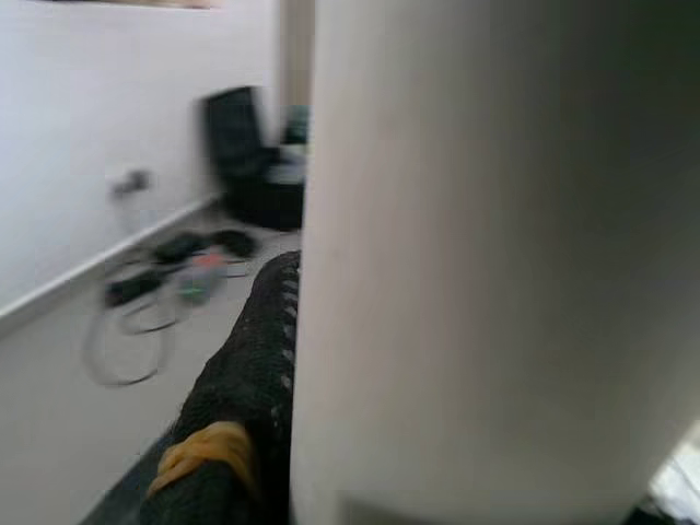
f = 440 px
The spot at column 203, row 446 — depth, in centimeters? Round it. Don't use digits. Seven centimetres.
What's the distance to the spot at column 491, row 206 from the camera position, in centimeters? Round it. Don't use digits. Five centimetres.
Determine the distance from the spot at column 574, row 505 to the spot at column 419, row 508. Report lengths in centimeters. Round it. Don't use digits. Two centimetres.
